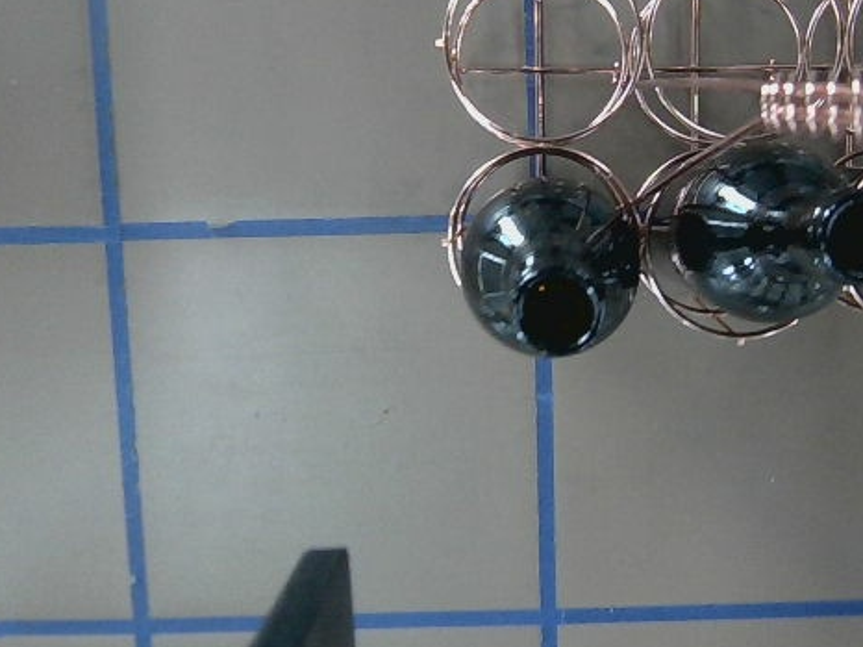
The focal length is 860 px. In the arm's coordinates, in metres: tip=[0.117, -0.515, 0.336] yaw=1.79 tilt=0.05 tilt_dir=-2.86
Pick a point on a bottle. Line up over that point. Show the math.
Bottle: pixel (549, 254)
Spot straight below the gripper: (568, 319)
Gap right in the picture ~ -0.010 m
Gap up in the picture ~ 0.052 m
Picture right, in the arm's axes = (cos(yaw), sin(yaw)) = (cos(1.79), sin(1.79)) = (-0.217, 0.976)
Picture up, in the arm's axes = (-sin(yaw), cos(yaw)) = (-0.976, -0.217)
Move = gap right * picture right + gap up * picture up = -0.010 * (-0.217, 0.976) + 0.052 * (-0.976, -0.217) = (-0.049, -0.021) m
New position = tip + move = (0.117, -0.515) + (-0.049, -0.021) = (0.068, -0.536) m
Length of the move = sqrt((-0.049)**2 + (-0.021)**2) = 0.053 m
Lined up already (within 0.02 m)? 0.053 >= 0.02, so no
